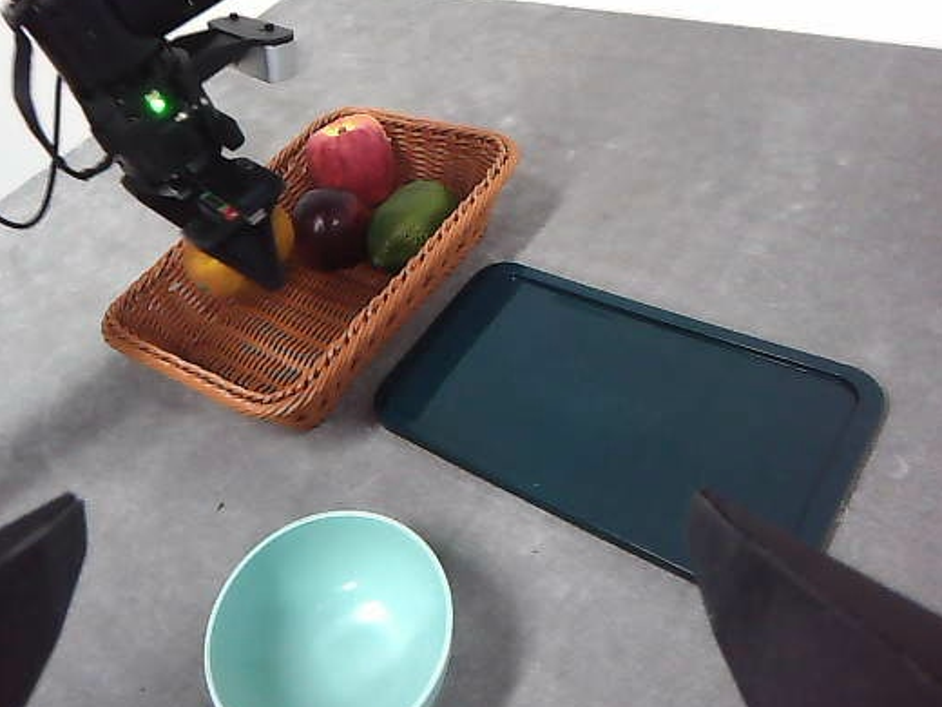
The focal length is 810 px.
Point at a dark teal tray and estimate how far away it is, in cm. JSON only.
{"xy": [625, 406], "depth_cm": 49.1}
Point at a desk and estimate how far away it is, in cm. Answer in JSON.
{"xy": [660, 125], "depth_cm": 67.9}
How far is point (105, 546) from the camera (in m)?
0.510
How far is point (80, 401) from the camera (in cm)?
60.5
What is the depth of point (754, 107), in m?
0.667
